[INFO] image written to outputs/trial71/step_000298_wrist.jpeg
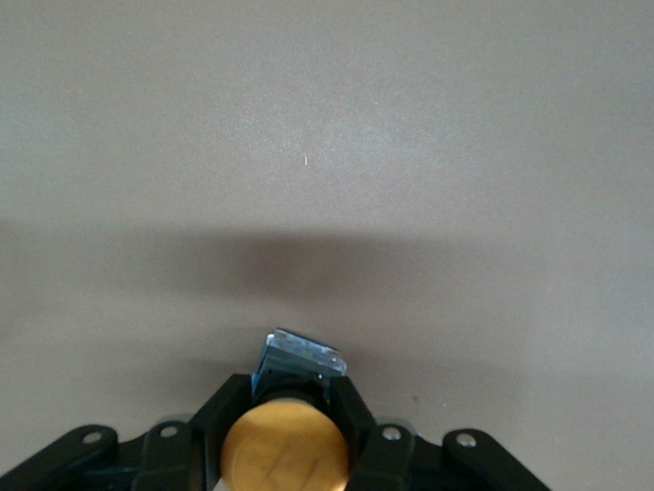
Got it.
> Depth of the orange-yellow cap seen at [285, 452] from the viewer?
Approximately 12.3 cm.
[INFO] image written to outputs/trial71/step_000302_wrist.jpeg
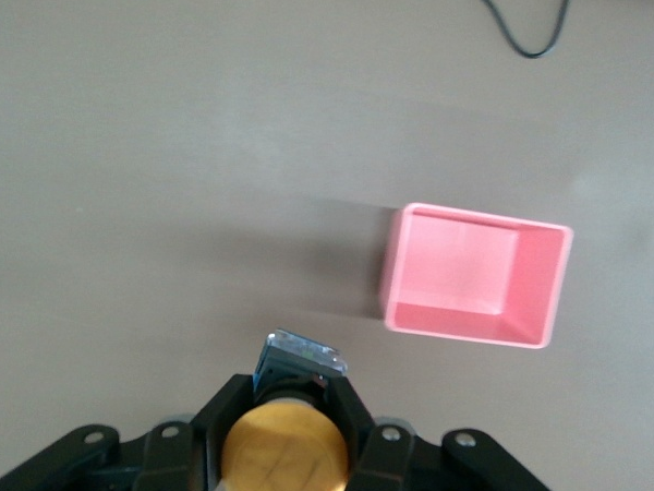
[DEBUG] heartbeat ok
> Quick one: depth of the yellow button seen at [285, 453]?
12.3 cm, roughly.
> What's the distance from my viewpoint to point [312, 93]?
It's 39.3 cm away.
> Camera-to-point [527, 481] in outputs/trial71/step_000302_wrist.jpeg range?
It's 9.6 cm away.
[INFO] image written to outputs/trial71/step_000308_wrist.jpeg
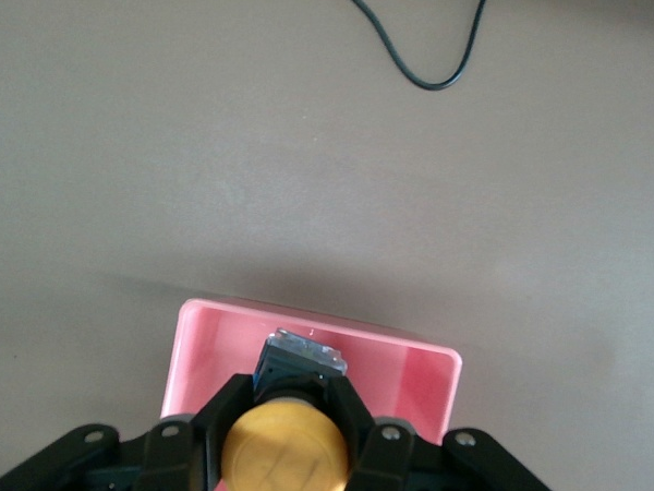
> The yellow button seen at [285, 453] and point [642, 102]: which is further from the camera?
point [642, 102]
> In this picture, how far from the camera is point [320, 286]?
The depth is 28.0 cm.
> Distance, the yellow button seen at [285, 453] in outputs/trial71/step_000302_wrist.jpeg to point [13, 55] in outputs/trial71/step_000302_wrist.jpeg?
Approximately 43.0 cm.
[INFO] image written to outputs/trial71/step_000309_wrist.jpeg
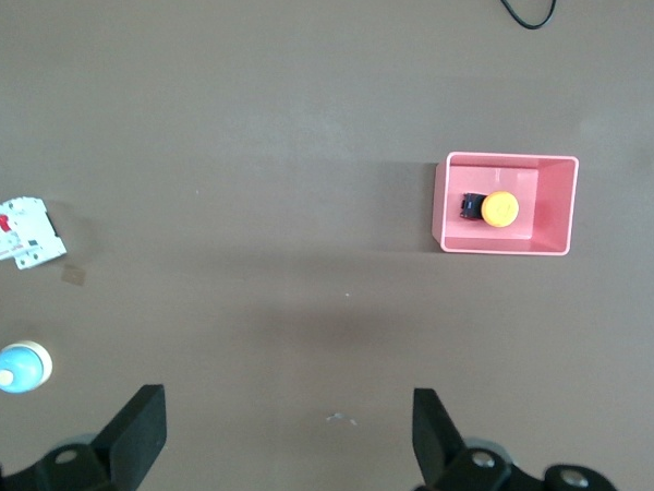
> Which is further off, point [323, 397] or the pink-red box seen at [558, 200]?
Point [323, 397] is further.
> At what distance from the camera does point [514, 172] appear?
Maybe 52.5 cm.
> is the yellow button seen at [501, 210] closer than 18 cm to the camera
no
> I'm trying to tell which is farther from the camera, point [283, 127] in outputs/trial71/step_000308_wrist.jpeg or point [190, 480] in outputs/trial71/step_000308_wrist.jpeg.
Point [283, 127] in outputs/trial71/step_000308_wrist.jpeg.
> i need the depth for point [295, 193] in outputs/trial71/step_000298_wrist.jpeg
The depth is 19.4 cm.
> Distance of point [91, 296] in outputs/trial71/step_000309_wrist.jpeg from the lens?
I'd say 54.2 cm.
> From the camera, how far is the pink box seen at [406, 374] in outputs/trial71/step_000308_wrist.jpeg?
I'd estimate 27.5 cm.
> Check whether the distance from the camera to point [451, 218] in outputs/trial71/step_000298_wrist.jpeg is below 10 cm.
no
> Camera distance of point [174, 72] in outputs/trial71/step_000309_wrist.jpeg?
Point [174, 72] in outputs/trial71/step_000309_wrist.jpeg sits about 50.6 cm away.
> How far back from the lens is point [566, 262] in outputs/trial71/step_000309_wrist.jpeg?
Depth: 54.3 cm.
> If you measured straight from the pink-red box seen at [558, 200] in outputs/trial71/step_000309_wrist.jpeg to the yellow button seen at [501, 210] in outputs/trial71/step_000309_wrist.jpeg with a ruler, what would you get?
Estimated: 9.0 cm.
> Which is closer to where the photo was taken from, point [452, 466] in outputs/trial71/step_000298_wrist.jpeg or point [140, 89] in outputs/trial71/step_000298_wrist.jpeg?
Point [452, 466] in outputs/trial71/step_000298_wrist.jpeg, by the look of it.
